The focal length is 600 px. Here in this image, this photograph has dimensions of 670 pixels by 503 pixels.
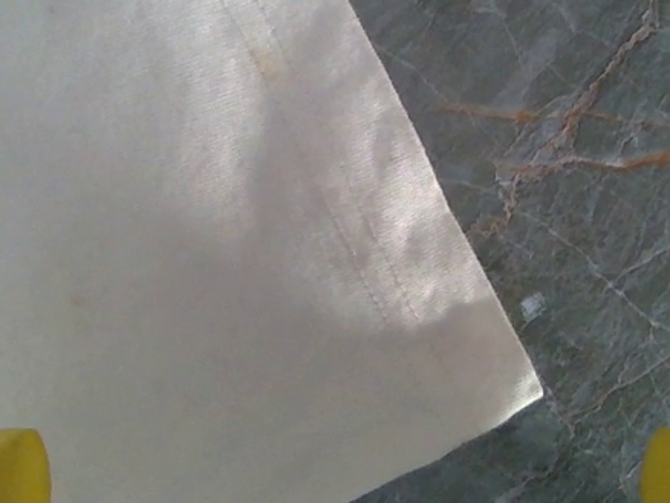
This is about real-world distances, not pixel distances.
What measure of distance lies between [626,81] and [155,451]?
0.13m

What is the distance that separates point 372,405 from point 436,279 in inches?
1.23

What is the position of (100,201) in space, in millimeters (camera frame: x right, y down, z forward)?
(-47, -10, 120)

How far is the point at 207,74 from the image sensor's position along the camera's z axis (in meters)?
0.12

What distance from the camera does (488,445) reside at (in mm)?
134

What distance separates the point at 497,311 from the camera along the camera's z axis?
12.8 centimetres

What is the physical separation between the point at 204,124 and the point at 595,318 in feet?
0.31

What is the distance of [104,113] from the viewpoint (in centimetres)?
11.7

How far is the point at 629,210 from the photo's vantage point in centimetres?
12.8

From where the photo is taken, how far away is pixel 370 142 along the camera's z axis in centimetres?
12.2

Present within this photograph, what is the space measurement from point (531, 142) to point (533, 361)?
4.8 centimetres

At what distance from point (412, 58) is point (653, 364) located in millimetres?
87

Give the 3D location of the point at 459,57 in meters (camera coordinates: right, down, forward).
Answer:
(0.025, -0.040, 0.120)

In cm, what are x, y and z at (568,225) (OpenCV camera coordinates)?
(5.0, -0.6, 12.8)

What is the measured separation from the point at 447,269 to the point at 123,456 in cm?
7.9

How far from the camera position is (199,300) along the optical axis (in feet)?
0.41

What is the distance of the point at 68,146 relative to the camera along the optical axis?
118 mm

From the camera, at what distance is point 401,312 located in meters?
0.13
